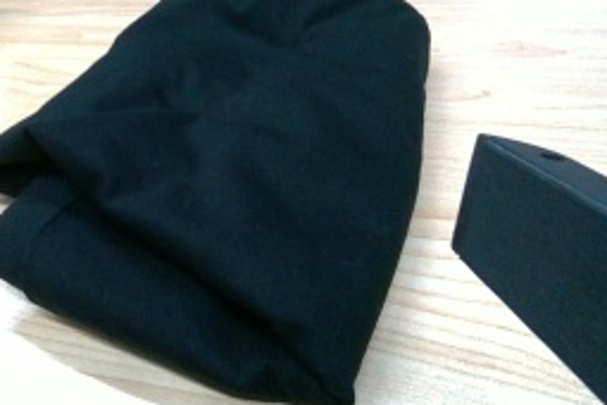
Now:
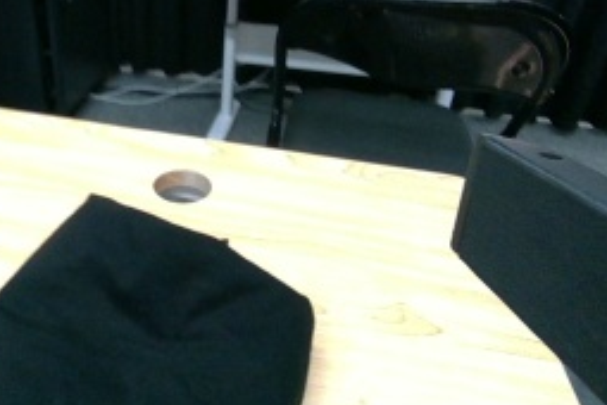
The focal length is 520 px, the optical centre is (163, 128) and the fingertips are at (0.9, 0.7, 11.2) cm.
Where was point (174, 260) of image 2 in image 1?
out of view
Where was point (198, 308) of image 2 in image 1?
[312, 18]
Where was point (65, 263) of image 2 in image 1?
[184, 1]
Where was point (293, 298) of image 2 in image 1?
[406, 6]
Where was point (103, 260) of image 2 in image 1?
out of view
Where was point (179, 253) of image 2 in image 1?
out of view
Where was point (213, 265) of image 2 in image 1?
out of view
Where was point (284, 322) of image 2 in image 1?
[401, 19]
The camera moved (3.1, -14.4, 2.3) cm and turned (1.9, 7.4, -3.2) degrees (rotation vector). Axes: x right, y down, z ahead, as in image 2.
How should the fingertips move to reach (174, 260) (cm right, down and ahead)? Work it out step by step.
Same point in image 1: out of view, so can't triangulate
Depth by eye ≈ 28.5 cm
Right of the camera = (x − centre x) × depth ÷ focal length = (174 − 163) × 28.5 ÷ 520 = 0.6 cm
Down from the camera = (y − centre y) × depth ÷ focal length = (260 − 128) × 28.5 ÷ 520 = 7.2 cm
Offset = (right, down, depth) − fingertips = (0.6, 7.2, 28.5) − (0.9, 0.7, 11.2) = (-0.3, 6.5, 17.3) cm
Is that point where the fingertips would close? no
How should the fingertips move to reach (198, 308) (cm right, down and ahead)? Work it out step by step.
Same point in image 1: (312, 18)
Lens distortion: small
With the camera's turn undone = (312, 18) rotated by (-1.9, -7.4, 3.2) degrees = (246, 45)
Disparity in y = 45 − 308 = -263 px
Pixels from centre = 45 − 128 = -83 px
Depth = (focal length × move down − pixels from centre × move ahead) ÷ disparity = (520 × (-14.4) − (-83) × 2.3) ÷ (-263) = (-7488 − (-190.9)) ÷ (-263) = -7297.1 ÷ (-263) = 27.7 cm
Right of the camera = (x − centre x) × depth ÷ focal length = (198 − 163) × 27.7 ÷ 520 = 1.9 cm
Down from the camera = (y − centre y) × depth ÷ focal length = (308 − 128) × 27.7 ÷ 520 = 9.6 cm
Offset = (right, down, depth) − fingertips = (1.9, 9.6, 27.7) − (0.9, 0.7, 11.2) = (1.0, 8.9, 16.5) cm
Is that point where the fingertips would close? no
